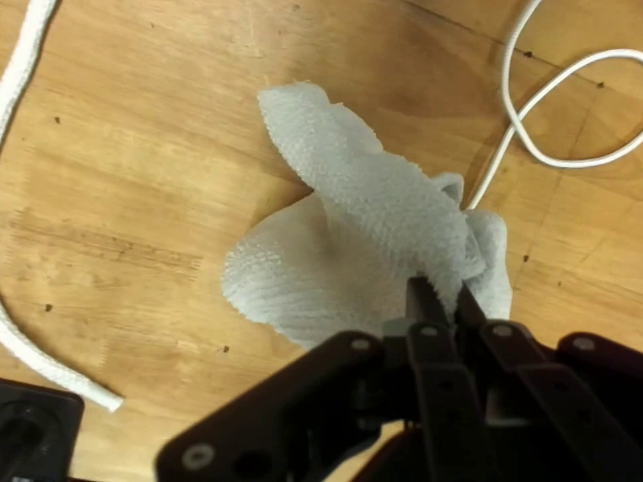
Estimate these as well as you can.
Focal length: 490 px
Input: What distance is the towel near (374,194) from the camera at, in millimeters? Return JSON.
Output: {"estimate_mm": 180}
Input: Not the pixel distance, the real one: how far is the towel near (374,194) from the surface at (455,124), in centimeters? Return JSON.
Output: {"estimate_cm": 23.5}
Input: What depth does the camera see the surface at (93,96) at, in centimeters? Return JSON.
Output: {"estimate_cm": 35.9}
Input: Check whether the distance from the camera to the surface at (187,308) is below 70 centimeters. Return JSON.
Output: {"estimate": true}
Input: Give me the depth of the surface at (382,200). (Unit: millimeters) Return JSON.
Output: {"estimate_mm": 178}
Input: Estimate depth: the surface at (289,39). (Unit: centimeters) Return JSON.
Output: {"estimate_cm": 36.0}
